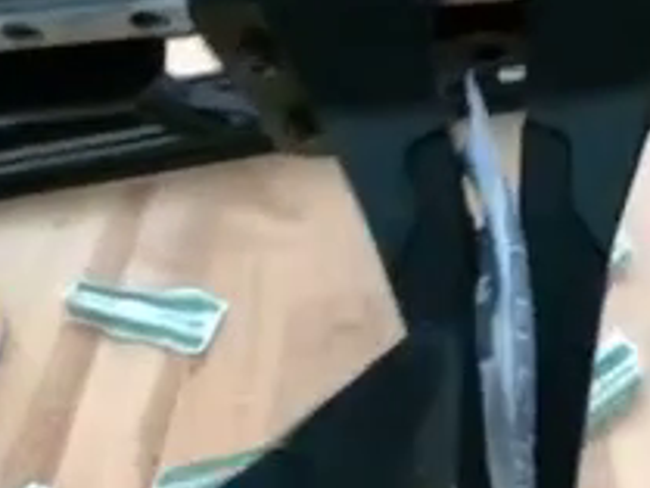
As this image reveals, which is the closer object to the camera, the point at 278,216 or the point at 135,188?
the point at 278,216

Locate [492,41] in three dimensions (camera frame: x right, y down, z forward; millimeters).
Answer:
(27, -32, 157)

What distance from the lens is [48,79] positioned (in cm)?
18.8

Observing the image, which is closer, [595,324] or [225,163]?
[595,324]

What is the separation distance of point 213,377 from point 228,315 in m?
0.039

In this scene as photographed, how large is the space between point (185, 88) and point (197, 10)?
0.467m

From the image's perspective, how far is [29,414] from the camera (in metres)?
0.485

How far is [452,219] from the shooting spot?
130 mm

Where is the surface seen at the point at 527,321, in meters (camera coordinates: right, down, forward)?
(0.025, 0.010, 0.123)

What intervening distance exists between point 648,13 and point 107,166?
20.50 inches

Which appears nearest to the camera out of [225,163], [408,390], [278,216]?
[408,390]

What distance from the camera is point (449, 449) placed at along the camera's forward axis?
3.65 inches

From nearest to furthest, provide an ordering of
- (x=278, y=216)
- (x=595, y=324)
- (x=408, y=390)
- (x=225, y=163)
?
(x=408, y=390), (x=595, y=324), (x=278, y=216), (x=225, y=163)

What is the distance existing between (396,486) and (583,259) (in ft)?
0.211

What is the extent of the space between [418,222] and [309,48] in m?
0.026

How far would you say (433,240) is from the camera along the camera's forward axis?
13.0cm

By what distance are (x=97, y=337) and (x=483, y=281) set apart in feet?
1.343

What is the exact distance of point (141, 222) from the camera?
57.7 centimetres

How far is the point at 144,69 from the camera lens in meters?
0.187

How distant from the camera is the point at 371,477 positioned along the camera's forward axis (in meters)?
0.070

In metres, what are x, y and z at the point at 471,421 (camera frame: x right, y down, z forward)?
(0.019, 0.023, 0.130)

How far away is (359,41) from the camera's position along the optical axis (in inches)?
5.08
